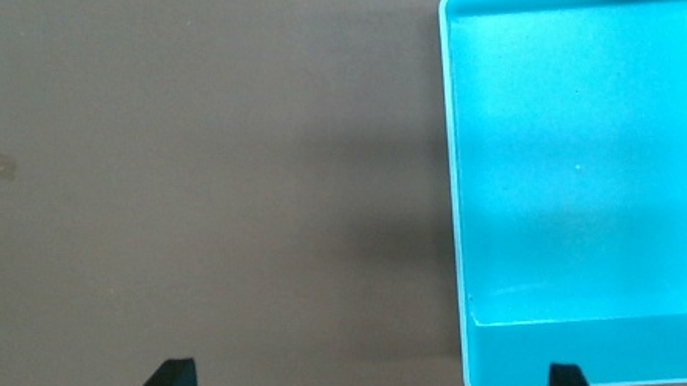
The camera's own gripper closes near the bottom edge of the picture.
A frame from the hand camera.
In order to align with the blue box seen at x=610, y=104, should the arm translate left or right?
right

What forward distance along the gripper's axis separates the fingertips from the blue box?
38.5 centimeters

